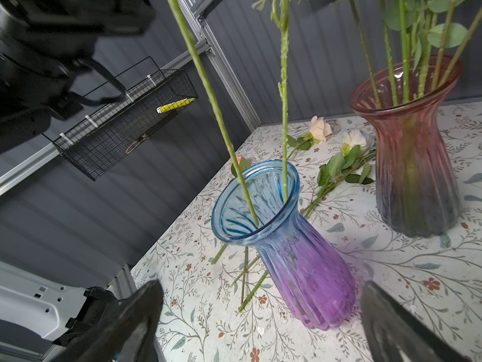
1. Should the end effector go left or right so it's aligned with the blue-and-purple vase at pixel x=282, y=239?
right
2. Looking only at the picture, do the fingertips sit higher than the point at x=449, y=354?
yes
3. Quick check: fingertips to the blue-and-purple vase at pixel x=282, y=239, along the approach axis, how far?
about 8.6 centimetres
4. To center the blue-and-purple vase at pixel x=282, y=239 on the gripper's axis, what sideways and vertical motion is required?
right by 2.3 centimetres, then down by 5.0 centimetres
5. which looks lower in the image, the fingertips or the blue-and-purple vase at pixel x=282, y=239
the fingertips
